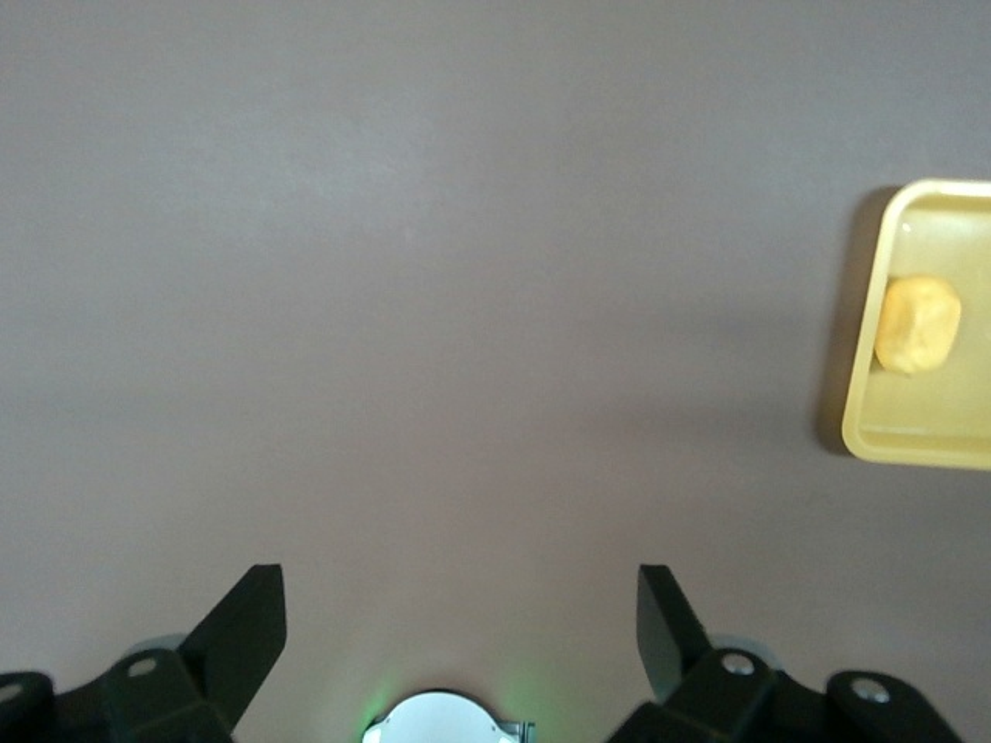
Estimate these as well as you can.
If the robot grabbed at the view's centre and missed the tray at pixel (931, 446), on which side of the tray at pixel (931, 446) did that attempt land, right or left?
Left.
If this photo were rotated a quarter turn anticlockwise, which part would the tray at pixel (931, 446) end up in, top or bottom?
Top.
